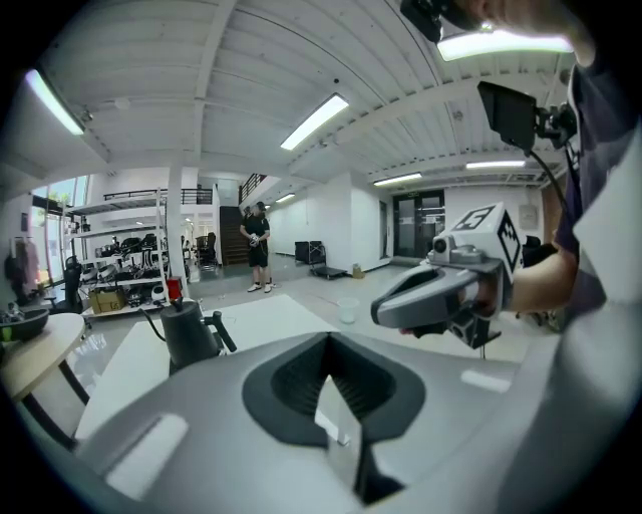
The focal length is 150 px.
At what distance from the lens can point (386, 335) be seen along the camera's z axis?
5.245ft

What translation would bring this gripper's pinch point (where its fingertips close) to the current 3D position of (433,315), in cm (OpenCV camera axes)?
(8.5, -0.3, -0.1)

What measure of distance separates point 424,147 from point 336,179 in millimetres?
2306

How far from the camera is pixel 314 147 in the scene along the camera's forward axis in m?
2.579

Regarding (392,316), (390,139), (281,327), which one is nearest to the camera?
(392,316)

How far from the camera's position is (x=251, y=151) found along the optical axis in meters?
2.499

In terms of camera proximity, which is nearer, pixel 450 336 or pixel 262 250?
pixel 450 336

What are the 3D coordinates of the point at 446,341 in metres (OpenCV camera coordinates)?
(1.383, 0.966, 1.313)

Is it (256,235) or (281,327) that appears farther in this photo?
(256,235)

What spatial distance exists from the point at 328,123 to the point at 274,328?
274.7 centimetres

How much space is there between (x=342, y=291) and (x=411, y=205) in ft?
13.445

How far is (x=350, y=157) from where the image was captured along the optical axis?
2990mm

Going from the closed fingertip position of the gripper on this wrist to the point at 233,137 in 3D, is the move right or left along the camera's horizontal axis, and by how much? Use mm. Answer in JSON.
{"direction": "left", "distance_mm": 1581}

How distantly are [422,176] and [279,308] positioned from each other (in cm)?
490.9

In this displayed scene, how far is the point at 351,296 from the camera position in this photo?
9.008 ft

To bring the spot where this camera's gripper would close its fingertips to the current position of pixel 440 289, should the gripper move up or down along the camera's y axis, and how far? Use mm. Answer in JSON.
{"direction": "up", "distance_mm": 26}

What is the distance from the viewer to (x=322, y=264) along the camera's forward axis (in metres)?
4.531

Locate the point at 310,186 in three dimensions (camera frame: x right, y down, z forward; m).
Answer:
(-0.480, -2.301, 4.618)

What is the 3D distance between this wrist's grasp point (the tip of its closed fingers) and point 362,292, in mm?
2998

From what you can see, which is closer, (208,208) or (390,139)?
(390,139)

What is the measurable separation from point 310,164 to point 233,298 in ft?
11.049

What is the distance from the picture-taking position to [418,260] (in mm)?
4788

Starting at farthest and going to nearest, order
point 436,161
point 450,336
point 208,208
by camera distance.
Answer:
point 208,208 → point 436,161 → point 450,336

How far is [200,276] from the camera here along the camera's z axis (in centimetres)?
293.5

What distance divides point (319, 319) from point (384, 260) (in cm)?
490.3

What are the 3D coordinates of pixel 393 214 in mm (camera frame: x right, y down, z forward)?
(2564, -1610, 5283)

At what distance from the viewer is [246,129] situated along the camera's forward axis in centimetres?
181.7
